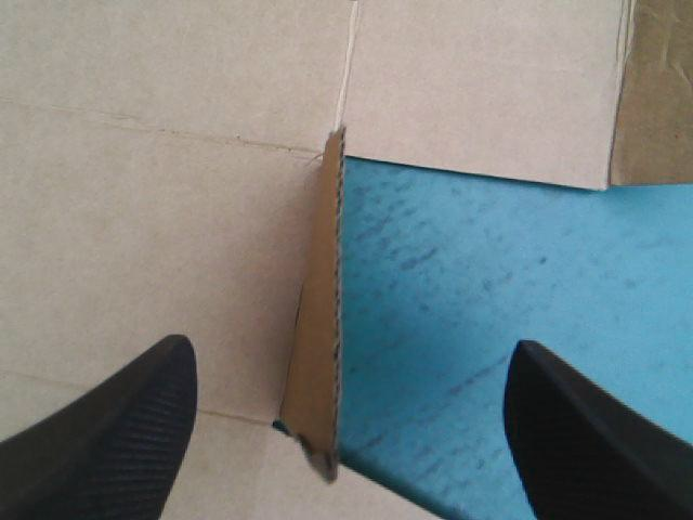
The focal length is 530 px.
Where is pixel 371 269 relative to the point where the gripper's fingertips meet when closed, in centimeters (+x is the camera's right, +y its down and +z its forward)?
(0.9, -1.9, 8.0)

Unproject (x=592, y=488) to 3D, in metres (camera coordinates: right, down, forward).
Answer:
(0.039, 0.039, 0.084)

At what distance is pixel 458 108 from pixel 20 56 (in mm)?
173

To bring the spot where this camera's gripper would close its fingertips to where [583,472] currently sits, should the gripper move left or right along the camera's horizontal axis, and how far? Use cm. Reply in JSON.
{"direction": "right", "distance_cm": 3.7}

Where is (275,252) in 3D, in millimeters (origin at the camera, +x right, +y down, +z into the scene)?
(-27, 7, 203)

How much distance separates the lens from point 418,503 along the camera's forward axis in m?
0.20

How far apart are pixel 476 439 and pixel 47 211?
183 millimetres

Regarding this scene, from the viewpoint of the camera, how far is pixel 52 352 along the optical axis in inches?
7.97

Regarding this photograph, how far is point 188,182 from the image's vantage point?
20.6cm

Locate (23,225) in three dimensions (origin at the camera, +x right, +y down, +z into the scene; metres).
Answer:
(-0.123, -0.003, 0.207)

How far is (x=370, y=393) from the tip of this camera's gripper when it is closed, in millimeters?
81

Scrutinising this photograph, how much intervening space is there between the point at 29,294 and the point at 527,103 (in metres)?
0.20

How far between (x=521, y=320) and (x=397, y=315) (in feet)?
0.15

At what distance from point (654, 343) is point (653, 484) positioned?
0.482 ft

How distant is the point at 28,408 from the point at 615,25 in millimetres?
262

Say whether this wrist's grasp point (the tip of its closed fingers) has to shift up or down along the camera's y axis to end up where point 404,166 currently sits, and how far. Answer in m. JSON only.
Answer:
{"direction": "up", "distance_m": 0.058}

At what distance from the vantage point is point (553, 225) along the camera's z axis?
20.0 cm

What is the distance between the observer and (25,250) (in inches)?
8.11

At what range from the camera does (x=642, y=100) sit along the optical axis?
0.20m

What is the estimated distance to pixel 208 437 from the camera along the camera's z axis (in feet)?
0.65

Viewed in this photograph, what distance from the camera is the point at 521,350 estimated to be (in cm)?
11.4

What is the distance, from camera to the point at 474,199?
0.20 meters
